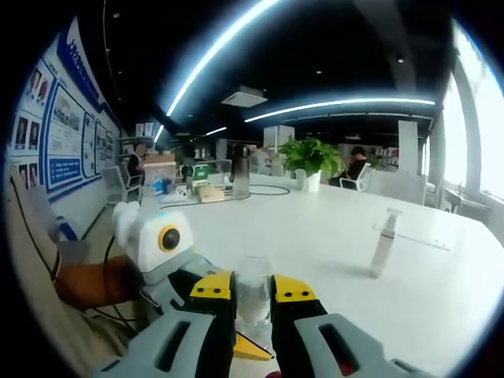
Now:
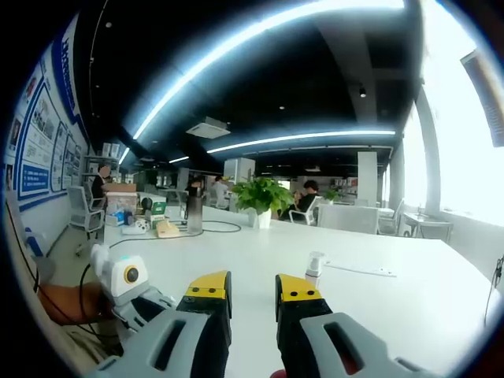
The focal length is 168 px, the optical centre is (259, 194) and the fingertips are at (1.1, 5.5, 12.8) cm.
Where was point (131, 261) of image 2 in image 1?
[169, 220]
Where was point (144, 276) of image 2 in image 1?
[188, 240]
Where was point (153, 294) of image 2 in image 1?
[200, 264]
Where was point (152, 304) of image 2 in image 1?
[196, 278]
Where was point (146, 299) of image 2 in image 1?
[189, 272]
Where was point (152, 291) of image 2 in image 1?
[198, 261]
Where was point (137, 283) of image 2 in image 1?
[177, 250]
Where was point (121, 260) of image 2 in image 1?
[154, 218]
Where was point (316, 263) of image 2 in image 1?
[394, 221]
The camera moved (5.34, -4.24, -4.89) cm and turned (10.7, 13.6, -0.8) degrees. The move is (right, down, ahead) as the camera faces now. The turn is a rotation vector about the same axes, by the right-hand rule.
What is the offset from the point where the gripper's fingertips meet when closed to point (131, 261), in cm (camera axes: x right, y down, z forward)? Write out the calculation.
Match in image 1: (169, 220)
Lens distortion: too large to triangulate
Estimated depth ~ 15.9 cm
Right of the camera ~ -16.8 cm
Down from the camera ~ 8.8 cm
From the fingertips = (right, down, depth) - fingertips = (-16.8, 8.8, 15.9) - (1.1, 5.5, 12.8) = (-17.9, 3.3, 3.1) cm
Between the fingers? no
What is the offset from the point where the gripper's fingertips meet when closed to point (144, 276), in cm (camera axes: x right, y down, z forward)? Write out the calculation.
Match in image 1: (188, 240)
Lens distortion: too large to triangulate
Estimated depth ~ 18.1 cm
Right of the camera ~ -16.8 cm
Down from the camera ~ 11.9 cm
From the fingertips = (right, down, depth) - fingertips = (-16.8, 11.9, 18.1) - (1.1, 5.5, 12.8) = (-17.9, 6.4, 5.3) cm
Between the fingers? no
